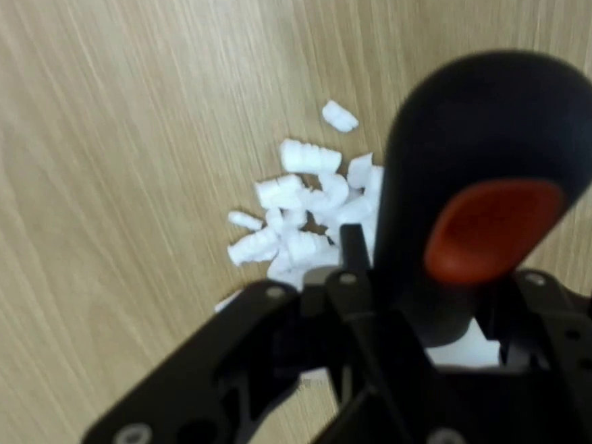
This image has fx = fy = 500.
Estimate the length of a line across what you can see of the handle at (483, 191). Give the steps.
Physical span: about 3.8 cm
Opposite edges: (396, 117), (539, 239)
Span in pixels = sqrt((539 - 396)^2 + (239 - 117)^2) = 188 px
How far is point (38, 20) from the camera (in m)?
0.210
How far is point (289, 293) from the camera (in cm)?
11.8
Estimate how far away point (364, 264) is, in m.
0.137
